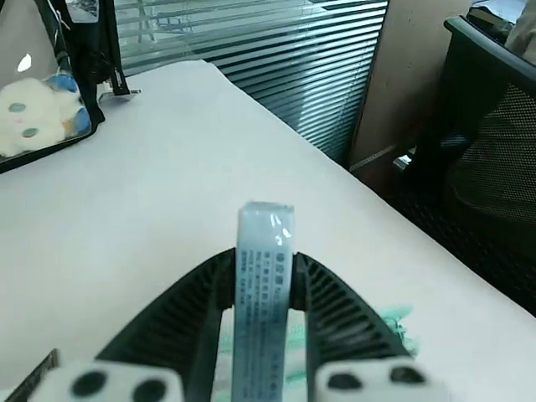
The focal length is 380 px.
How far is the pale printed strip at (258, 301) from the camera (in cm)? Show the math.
Real span ≈ 1.8 cm
Endpoints: (234, 300), (289, 303)
Span in the image = √((289 − 234)² + (303 − 300)²) = 55 px
Depth = focal length × real span ÷ span in the image = 380 × 1.8 ÷ 55 = 12.4 cm
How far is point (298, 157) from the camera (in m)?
0.54
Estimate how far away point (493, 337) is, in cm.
40.2
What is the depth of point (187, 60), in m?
0.67
